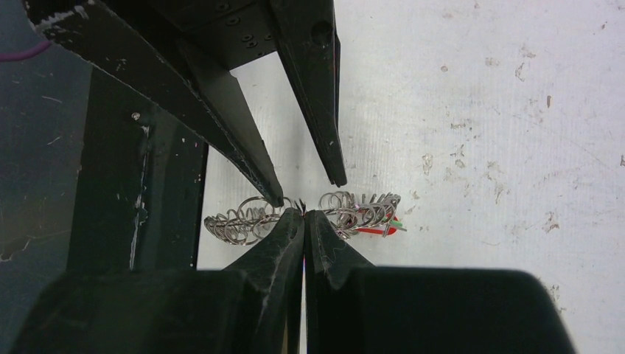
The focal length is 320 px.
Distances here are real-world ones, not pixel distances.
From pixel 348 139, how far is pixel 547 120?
203 mm

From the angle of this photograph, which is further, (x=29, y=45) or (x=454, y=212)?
(x=29, y=45)

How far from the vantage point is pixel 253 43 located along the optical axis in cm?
15.1

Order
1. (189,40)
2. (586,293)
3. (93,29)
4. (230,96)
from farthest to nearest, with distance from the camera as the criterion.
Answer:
(586,293) → (230,96) → (189,40) → (93,29)

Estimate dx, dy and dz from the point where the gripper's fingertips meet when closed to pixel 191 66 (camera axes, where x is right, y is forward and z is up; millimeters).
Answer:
(-40, -35, 57)

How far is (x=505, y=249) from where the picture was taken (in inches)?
12.32

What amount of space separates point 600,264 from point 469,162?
0.157 meters

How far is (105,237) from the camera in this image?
0.330 meters

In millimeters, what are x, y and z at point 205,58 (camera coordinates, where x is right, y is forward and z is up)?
(-44, 134, 49)

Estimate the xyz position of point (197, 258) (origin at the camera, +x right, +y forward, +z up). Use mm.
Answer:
(-116, 327, -84)

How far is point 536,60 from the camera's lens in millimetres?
327

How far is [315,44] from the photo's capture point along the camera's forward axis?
0.362 ft

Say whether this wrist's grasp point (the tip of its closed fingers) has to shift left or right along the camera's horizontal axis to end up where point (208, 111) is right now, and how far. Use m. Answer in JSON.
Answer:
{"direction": "left", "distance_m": 0.036}

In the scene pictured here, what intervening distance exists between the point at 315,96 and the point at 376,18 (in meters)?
0.263

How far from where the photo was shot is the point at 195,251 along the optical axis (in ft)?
1.075

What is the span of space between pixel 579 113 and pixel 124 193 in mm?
474

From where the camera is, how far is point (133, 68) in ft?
0.336

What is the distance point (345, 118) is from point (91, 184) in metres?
0.277

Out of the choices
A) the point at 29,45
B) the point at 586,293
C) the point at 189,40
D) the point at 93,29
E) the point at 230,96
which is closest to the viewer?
the point at 93,29

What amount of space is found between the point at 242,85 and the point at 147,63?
24.5cm

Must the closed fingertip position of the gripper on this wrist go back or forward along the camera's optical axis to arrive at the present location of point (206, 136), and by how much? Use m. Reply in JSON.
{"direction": "back", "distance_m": 0.018}

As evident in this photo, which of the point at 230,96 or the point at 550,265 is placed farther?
the point at 550,265

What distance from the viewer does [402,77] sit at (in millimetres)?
332

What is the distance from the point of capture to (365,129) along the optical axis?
12.96 inches

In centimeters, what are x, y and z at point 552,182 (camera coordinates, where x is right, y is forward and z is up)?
(24.2, 31.6, -0.6)

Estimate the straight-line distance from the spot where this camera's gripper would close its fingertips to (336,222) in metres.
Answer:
0.175

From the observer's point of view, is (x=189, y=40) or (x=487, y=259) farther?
(x=487, y=259)
